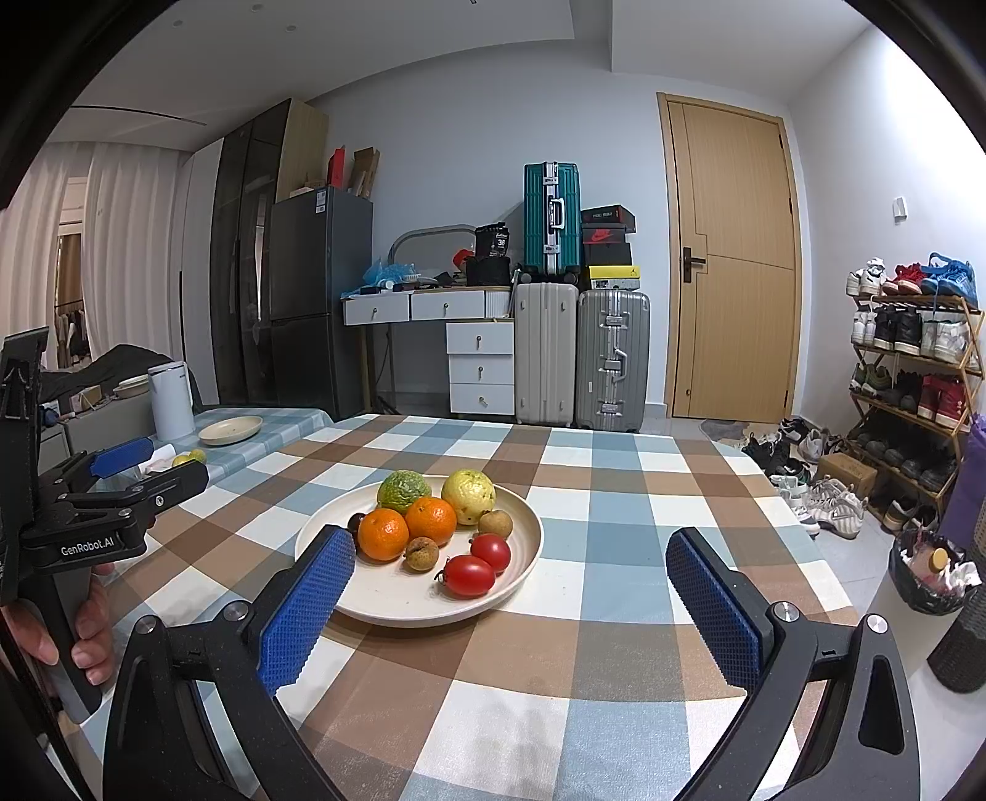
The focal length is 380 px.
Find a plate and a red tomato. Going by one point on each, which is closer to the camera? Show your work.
Plate: at (234, 429), depth ≈ 84.5 cm
Red tomato: at (491, 549), depth ≈ 26.0 cm
Comparison: 26.0 < 84.5
Closer: red tomato
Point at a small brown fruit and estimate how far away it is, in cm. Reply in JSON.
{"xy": [423, 552], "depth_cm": 26.0}
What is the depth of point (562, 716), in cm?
15.6
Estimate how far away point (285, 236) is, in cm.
204.5
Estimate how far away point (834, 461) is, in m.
1.098
